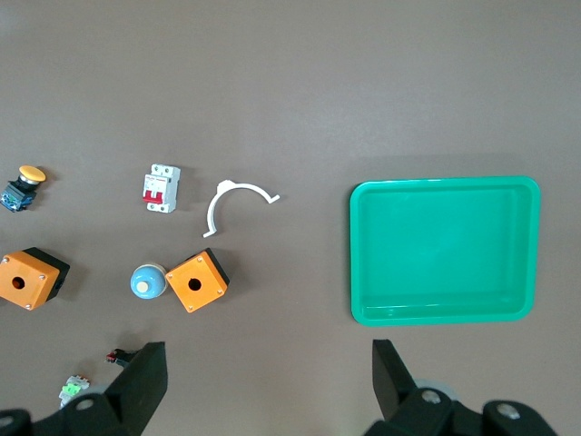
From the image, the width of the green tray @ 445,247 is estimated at 0.334 m.
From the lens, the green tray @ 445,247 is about 0.645 m away.
